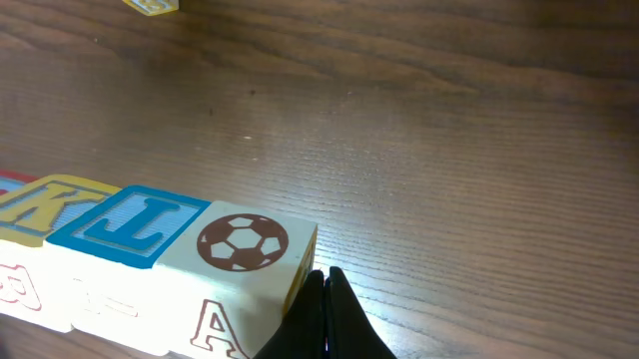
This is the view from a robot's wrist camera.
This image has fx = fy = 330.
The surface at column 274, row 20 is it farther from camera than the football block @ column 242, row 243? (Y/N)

Y.

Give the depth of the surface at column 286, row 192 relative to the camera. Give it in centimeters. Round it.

It's about 25 cm away.

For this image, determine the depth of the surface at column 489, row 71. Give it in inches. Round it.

Looks like 8 in.

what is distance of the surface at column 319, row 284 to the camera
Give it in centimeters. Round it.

Depth: 9 cm.

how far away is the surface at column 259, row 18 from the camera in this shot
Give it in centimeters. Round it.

Close to 24 cm.

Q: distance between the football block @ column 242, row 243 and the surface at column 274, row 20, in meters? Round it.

Approximately 0.20 m.

